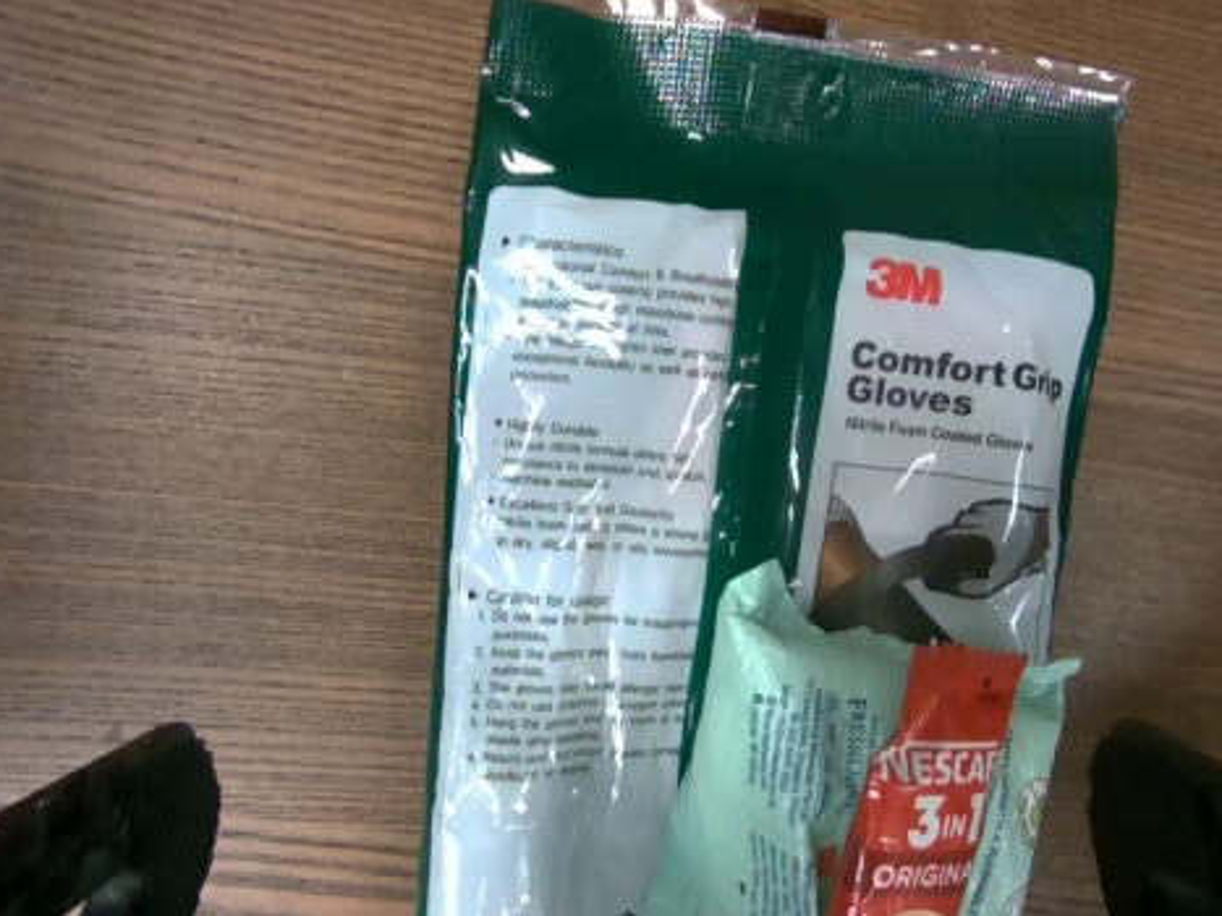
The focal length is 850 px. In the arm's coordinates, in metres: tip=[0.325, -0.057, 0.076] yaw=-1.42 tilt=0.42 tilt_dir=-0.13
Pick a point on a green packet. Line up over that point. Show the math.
Green packet: at (794, 197)
Spot straight below the gripper: (607, 622)
Gap right in the picture: about 0.037 m
Gap up in the picture: about 0.085 m
Picture right, in the arm's axes = (cos(yaw), sin(yaw)) = (cos(-1.42), sin(-1.42)) = (0.150, -0.989)
Picture up, in the arm's axes = (-sin(yaw), cos(yaw)) = (0.989, 0.150)
Move = gap right * picture right + gap up * picture up = 0.037 * (0.150, -0.989) + 0.085 * (0.989, 0.150) = (0.090, -0.024) m
Target = tip + move = (0.325, -0.057) + (0.090, -0.024) = (0.415, -0.081) m
Length of the move = sqrt(0.090^2 + (-0.024)^2) = 0.093 m
Lined up already (within 0.02 m)? 0.093 >= 0.02, so no
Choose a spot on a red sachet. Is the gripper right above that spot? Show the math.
Red sachet: at (914, 833)
Spot straight below the gripper: (607, 622)
Gap right in the picture: about 0.045 m
Gap up in the picture: about -0.024 m
Picture right, in the arm's axes = (cos(yaw), sin(yaw)) = (cos(-1.42), sin(-1.42)) = (0.150, -0.989)
Picture up, in the arm's axes = (-sin(yaw), cos(yaw)) = (0.989, 0.150)
Move = gap right * picture right + gap up * picture up = 0.045 * (0.150, -0.989) + (-0.024) * (0.989, 0.150) = (-0.017, -0.048) m
Target = tip + move = (0.325, -0.057) + (-0.017, -0.048) = (0.308, -0.105) m
Length of the move = sqrt((-0.017)^2 + (-0.048)^2) = 0.051 m
Lined up (within 0.02 m)? 0.051 >= 0.02, so no
